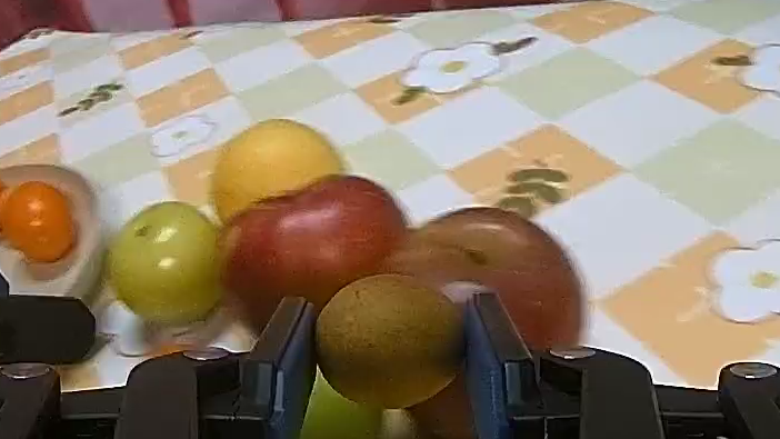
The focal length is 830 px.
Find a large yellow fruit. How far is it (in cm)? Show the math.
Position in the image: (276, 155)
Edges: (210, 187), (323, 137)
Span in pixels = sqrt((323 - 210)^2 + (187 - 137)^2) = 124 px
Physical span: about 4.8 cm
Distance from the camera = focal length * physical span / span in pixels = 830 * 4.8 / 124 = 32.1 cm
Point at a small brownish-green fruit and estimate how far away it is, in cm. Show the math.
Position in the image: (387, 336)
Edges: (389, 275), (389, 407)
Span in pixels = 407 - 275 = 132 px
Physical span: about 2.2 cm
Distance from the camera = focal length * physical span / span in pixels = 830 * 2.2 / 132 = 13.8 cm
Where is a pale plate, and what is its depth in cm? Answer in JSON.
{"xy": [72, 276], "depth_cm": 33.2}
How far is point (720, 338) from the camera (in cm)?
23.6
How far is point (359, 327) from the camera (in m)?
0.132
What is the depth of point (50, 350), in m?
0.202
